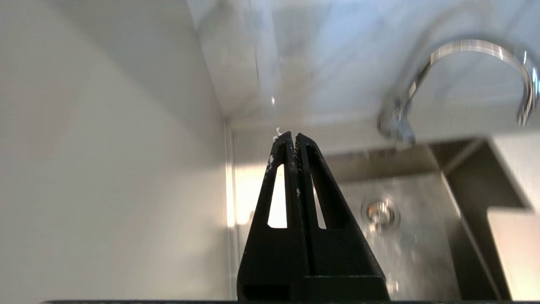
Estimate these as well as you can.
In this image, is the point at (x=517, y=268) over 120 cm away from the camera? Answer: no
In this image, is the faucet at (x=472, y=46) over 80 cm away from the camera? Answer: no
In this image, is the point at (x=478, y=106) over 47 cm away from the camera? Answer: yes
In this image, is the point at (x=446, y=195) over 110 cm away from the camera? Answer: no
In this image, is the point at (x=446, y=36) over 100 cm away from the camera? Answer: no
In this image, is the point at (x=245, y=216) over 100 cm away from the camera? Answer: no
